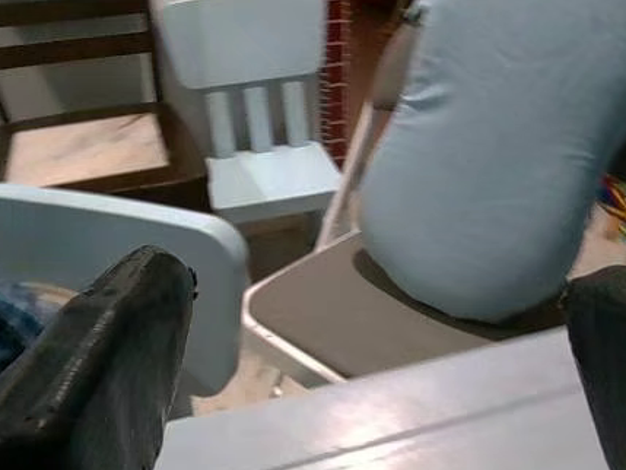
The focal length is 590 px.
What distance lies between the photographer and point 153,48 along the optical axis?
1.283 meters

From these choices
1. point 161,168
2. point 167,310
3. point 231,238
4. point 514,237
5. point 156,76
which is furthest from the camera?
point 156,76

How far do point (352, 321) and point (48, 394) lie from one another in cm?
69.2

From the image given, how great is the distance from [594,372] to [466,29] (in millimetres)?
694

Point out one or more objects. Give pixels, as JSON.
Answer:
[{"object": "table", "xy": [444, 467]}]

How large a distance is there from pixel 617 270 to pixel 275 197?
3.811 feet

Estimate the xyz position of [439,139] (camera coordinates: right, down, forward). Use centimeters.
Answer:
(15.6, -11.6, 73.2)

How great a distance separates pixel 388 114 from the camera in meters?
0.867

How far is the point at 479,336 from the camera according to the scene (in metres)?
0.710

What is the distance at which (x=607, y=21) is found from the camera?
0.618 meters

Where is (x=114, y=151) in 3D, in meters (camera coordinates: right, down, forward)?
(-0.367, -0.154, 1.124)

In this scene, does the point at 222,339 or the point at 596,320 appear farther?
the point at 222,339

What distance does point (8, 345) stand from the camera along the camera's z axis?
0.326m

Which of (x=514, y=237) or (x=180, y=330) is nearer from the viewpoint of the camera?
(x=180, y=330)

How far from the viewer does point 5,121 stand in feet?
4.079

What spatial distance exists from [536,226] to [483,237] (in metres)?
0.060

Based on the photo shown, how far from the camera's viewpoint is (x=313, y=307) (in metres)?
0.770

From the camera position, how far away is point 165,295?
8.8cm
